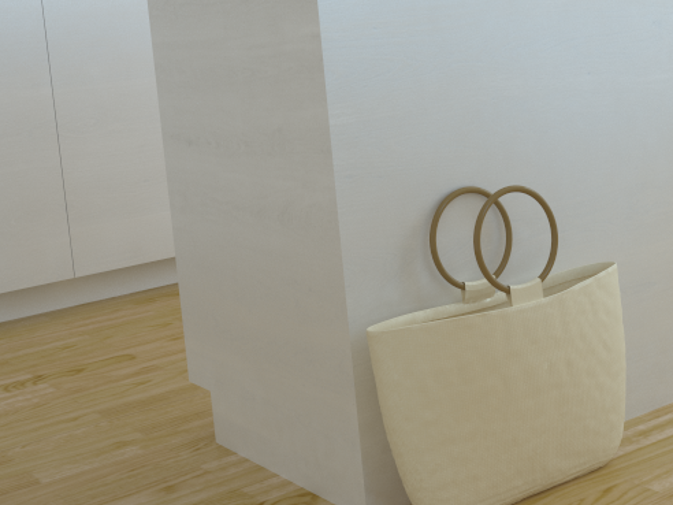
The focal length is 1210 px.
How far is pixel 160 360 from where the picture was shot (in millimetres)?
2950

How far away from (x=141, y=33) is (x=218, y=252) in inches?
60.1

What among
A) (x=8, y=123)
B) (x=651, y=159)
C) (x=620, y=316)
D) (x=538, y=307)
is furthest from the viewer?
(x=8, y=123)

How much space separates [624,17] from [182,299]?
99cm

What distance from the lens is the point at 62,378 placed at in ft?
9.49

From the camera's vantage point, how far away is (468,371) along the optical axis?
1.82 metres

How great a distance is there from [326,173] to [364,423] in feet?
1.29

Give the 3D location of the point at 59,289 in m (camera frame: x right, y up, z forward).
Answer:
(-0.80, -0.10, 3.60)

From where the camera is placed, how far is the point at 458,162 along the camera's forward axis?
195 centimetres

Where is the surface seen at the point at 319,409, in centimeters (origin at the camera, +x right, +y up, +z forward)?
(-3, -25, 199)

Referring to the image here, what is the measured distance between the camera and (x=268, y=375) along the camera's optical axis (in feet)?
6.95

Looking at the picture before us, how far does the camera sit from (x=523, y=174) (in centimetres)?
202

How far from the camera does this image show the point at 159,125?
361cm

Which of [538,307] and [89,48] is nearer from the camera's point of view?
[538,307]

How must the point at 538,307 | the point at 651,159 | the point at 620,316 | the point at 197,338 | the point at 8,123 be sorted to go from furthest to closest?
1. the point at 8,123
2. the point at 197,338
3. the point at 651,159
4. the point at 620,316
5. the point at 538,307

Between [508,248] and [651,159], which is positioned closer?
[508,248]

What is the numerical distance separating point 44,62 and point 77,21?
15 centimetres

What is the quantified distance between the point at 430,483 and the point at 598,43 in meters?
0.82

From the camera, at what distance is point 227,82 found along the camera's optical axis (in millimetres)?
2052

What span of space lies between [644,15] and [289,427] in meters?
0.96

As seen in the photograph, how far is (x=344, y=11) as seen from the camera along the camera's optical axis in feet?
5.89

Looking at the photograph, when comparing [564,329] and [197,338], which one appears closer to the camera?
[564,329]

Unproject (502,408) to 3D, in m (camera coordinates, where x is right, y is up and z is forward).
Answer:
(0.25, -0.24, 1.86)
